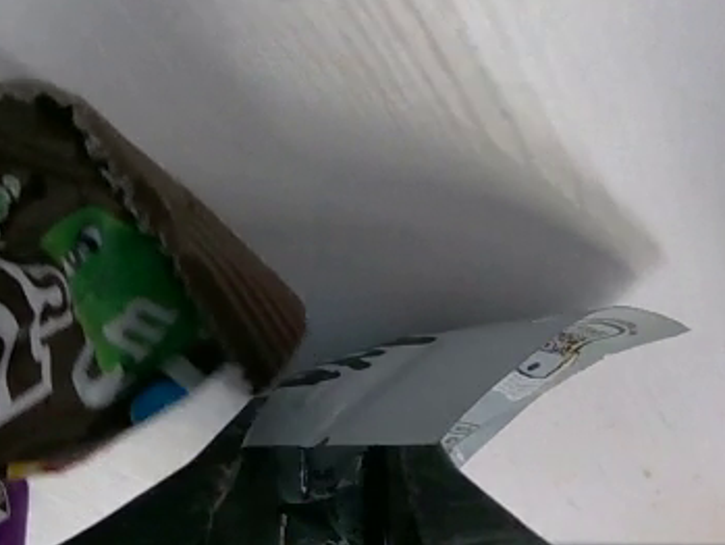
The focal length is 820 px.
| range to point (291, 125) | 121 mm |
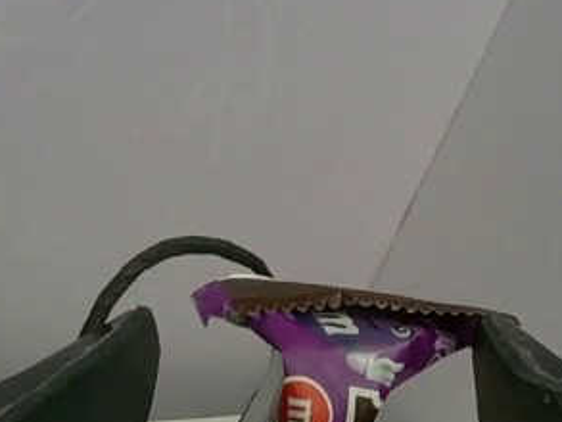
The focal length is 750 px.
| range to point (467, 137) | 577 mm |
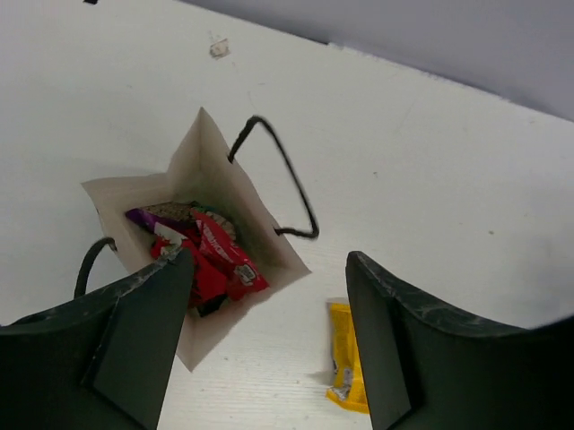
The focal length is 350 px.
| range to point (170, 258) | 130 mm |
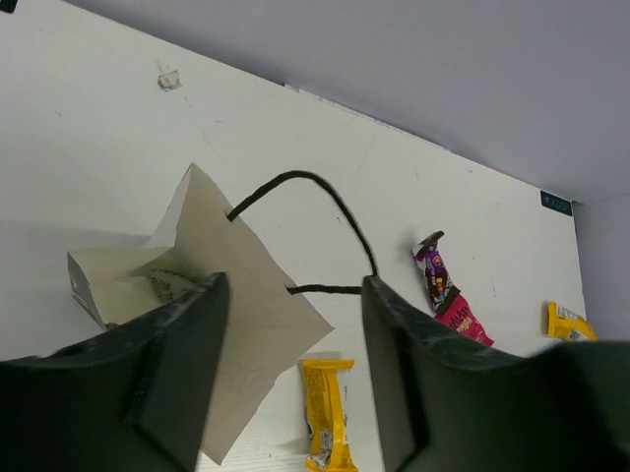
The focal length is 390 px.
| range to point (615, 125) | 571 mm |
